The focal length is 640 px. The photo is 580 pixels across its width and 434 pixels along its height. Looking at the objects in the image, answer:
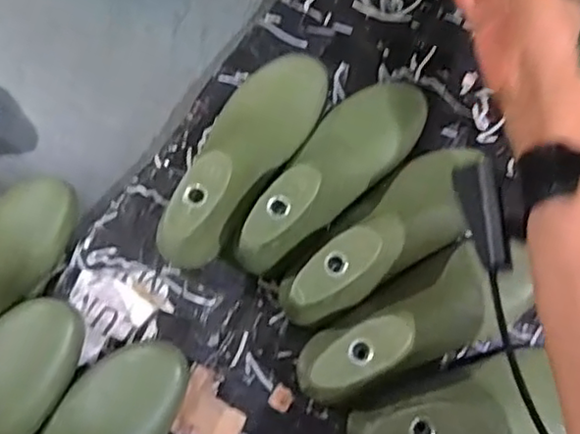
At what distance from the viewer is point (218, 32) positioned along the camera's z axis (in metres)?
0.640

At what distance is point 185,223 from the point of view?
0.450 meters

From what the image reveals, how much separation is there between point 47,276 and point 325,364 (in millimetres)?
236

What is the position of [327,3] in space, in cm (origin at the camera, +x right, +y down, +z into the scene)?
(3.5, -20.1, 57.6)

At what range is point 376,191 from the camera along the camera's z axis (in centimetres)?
50.4

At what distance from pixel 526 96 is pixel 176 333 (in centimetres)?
30.7

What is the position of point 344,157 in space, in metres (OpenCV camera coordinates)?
(0.044, -0.048, 0.491)

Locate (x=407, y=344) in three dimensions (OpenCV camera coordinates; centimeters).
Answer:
(7.7, 8.0, 41.6)

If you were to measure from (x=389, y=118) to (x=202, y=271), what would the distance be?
0.191m

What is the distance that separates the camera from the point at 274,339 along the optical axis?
1.650 feet

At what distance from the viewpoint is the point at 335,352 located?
42.4cm

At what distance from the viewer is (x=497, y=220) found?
0.377m

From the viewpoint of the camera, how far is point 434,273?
48.7 cm

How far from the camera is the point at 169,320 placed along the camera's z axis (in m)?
0.506

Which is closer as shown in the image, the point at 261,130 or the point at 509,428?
the point at 509,428

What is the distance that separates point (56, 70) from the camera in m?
0.634

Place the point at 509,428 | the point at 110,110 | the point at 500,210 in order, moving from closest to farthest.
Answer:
the point at 500,210
the point at 509,428
the point at 110,110

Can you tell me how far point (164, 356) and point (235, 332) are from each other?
5.6 centimetres

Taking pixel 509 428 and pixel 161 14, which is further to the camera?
pixel 161 14

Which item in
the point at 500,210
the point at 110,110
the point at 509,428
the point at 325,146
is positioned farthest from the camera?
the point at 110,110

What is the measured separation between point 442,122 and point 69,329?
337mm

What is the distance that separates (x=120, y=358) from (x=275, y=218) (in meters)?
0.146

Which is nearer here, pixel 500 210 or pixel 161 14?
pixel 500 210
